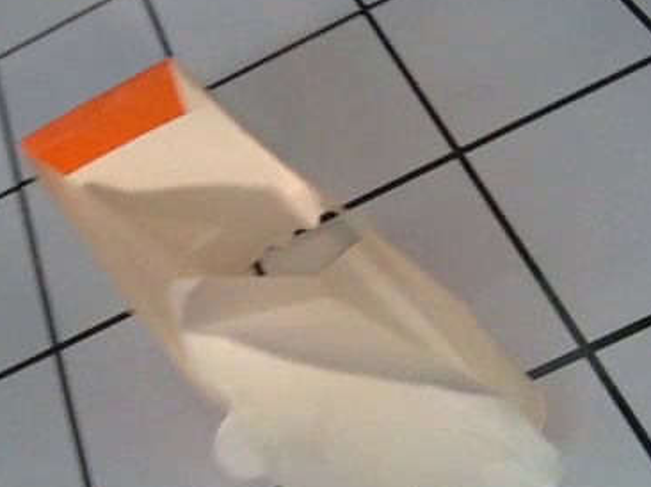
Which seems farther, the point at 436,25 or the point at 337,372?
the point at 436,25

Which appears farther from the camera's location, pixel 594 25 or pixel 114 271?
pixel 594 25

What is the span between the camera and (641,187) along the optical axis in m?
0.287

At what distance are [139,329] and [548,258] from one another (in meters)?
0.174

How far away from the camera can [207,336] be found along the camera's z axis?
0.588 ft

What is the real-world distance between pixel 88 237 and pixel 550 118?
0.208 metres

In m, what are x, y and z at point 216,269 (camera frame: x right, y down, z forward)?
(-0.046, 0.011, 0.290)

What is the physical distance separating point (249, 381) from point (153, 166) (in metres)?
0.077

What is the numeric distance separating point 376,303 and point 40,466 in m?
0.158

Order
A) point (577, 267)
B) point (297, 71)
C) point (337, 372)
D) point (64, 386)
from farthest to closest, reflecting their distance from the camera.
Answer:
point (297, 71) → point (64, 386) → point (577, 267) → point (337, 372)

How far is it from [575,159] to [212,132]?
16.1 cm

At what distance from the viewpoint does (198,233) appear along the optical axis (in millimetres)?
266

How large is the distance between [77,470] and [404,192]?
18.1cm

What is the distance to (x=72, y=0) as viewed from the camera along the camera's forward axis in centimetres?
41.6

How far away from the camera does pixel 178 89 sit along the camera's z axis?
188 millimetres

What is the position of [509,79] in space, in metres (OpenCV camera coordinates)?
(0.081, -0.073, 0.323)

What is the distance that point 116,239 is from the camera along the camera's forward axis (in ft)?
0.628

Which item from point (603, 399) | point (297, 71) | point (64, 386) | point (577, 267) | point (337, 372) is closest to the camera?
point (337, 372)

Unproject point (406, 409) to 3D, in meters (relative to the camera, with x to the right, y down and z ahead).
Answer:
(0.022, 0.046, 0.195)

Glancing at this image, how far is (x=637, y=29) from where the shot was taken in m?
0.320

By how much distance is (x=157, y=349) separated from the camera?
0.300 meters

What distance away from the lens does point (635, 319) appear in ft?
0.864

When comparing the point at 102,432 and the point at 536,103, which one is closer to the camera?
the point at 102,432
